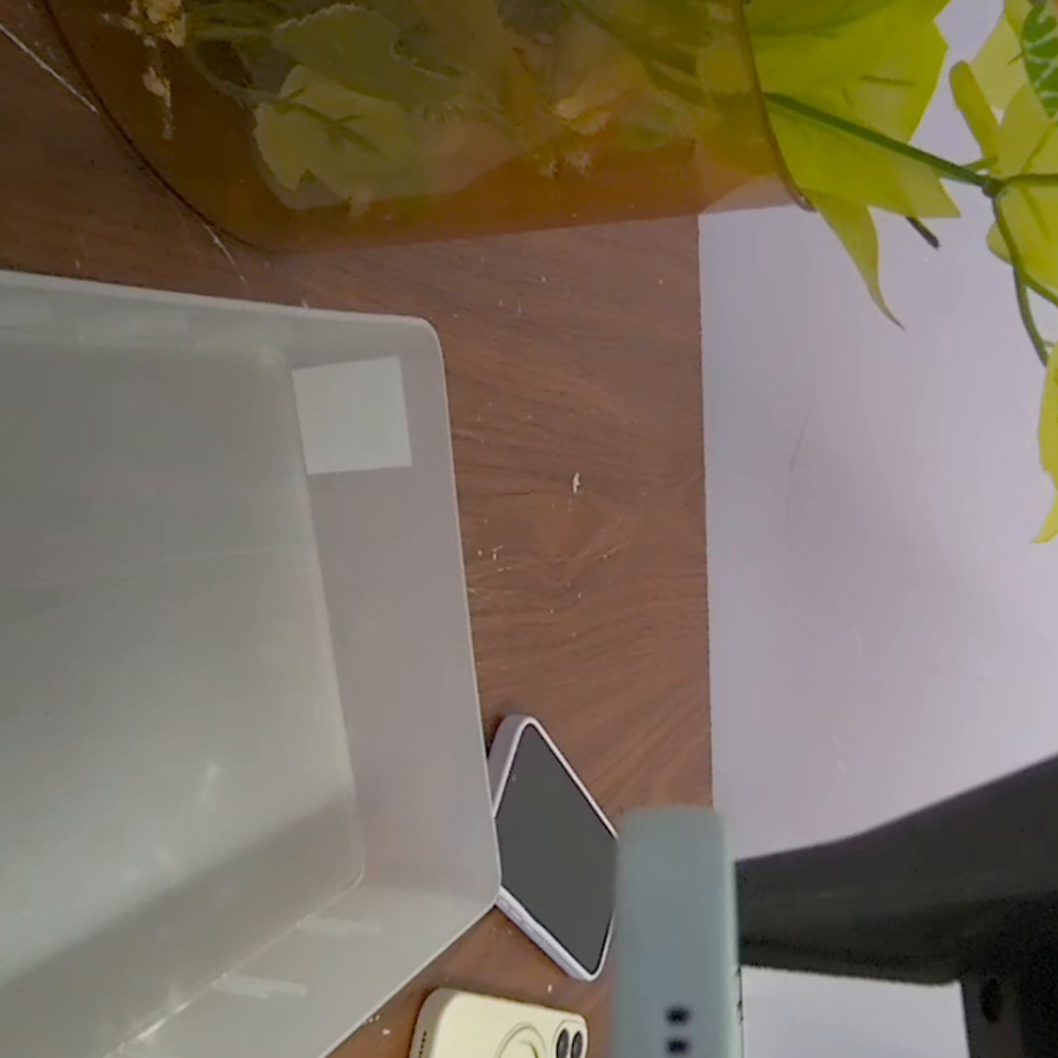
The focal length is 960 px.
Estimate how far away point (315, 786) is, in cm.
32.2
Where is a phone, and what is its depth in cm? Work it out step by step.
Position in the image: (554, 828)
Edges: (547, 734), (563, 967)
Apparent span = sqrt((563 - 547)^2 + (967 - 734)^2) = 234 px
Physical span: about 11.1 cm
Depth = focal length * physical span / apparent span = 960 * 11.1 / 234 = 45.5 cm
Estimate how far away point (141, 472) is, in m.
0.256
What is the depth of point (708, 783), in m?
0.740
